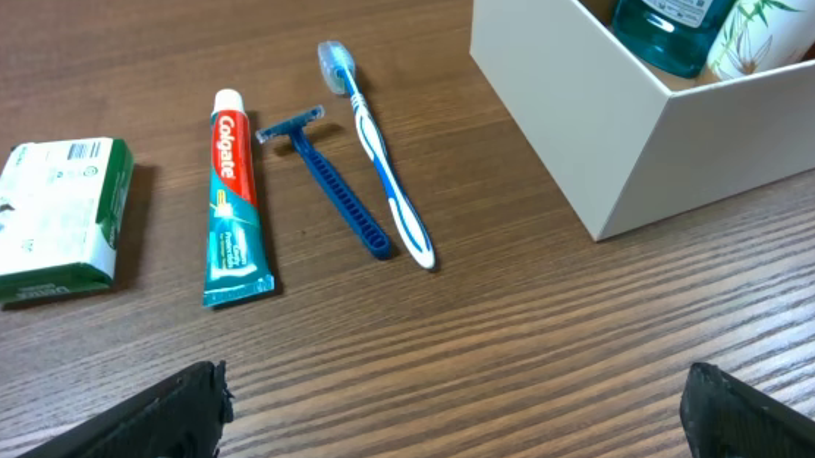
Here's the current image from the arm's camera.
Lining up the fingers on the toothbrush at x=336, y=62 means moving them 8.0 cm to the left and 2.6 cm up.
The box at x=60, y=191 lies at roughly 23.8 cm from the camera.
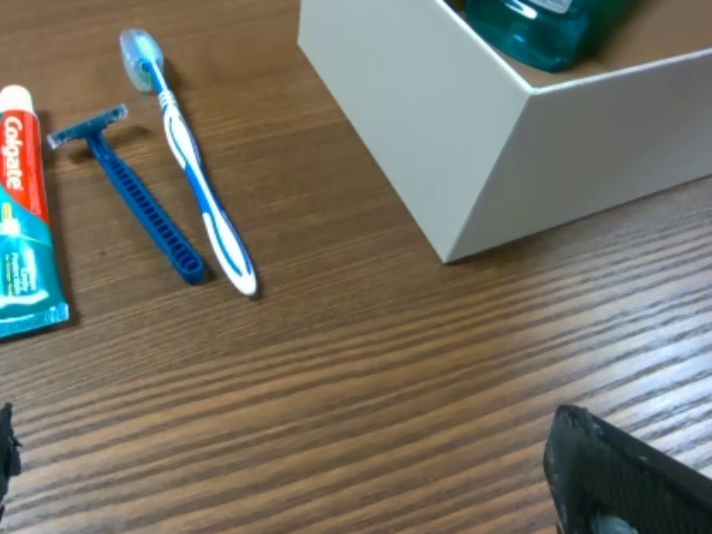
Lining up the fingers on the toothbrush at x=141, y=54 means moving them 8.0 cm to the left and 2.6 cm up.
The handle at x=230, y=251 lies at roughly 25.1 cm from the camera.
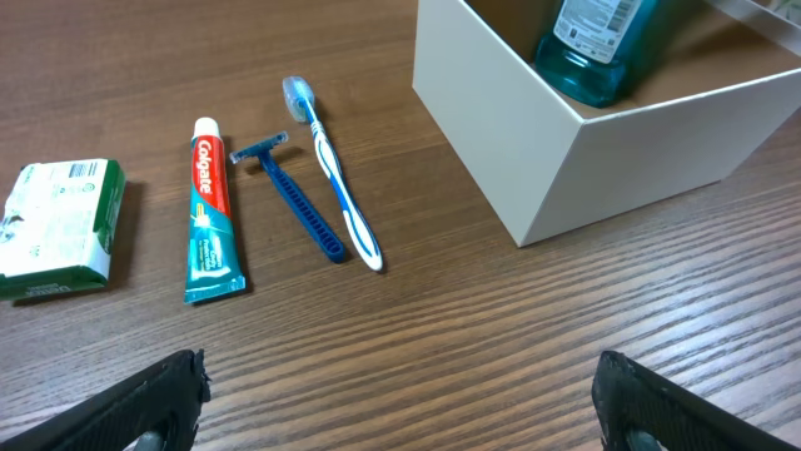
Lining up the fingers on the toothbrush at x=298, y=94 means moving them 8.0 cm to the left and 2.6 cm up.
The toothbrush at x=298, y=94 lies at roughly 31.4 cm from the camera.
